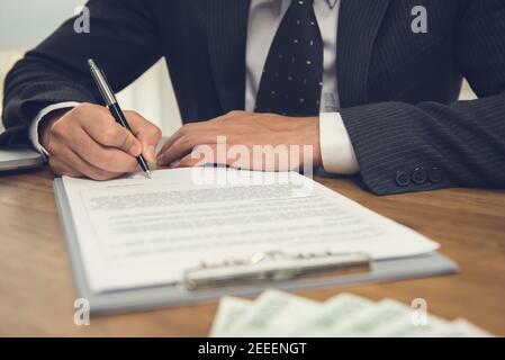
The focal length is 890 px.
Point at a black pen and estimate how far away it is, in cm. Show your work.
Location: (114, 106)
Edge pixels: (90, 59), (150, 178)
Apparent size = √((150 - 90)² + (178 - 59)²) = 133 px
Actual size ≈ 12.1 cm
Distance = focal length × actual size / apparent size = 890 × 12.1 / 133 = 81.0 cm
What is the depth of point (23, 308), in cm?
50.5
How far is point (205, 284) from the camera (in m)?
0.520
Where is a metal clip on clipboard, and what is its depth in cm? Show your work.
Location: (271, 268)
Edge pixels: (183, 279), (368, 257)
Apparent size = √((368 - 183)² + (279 - 257)²) = 186 px
Actual size ≈ 11.0 cm
Distance = focal length × actual size / apparent size = 890 × 11.0 / 186 = 52.6 cm
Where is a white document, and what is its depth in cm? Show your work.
Location: (218, 222)
Edge pixels: (77, 225), (434, 242)
Apparent size = √((434 - 77)² + (242 - 225)²) = 357 px
Actual size ≈ 24.5 cm
Distance = focal length × actual size / apparent size = 890 × 24.5 / 357 = 61.1 cm
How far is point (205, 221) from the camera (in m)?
0.612
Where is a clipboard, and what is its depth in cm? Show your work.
Location: (222, 290)
Edge pixels: (73, 277), (458, 270)
Apparent size = √((458 - 73)² + (277 - 270)²) = 385 px
Actual size ≈ 22.8 cm
Distance = focal length × actual size / apparent size = 890 × 22.8 / 385 = 52.7 cm
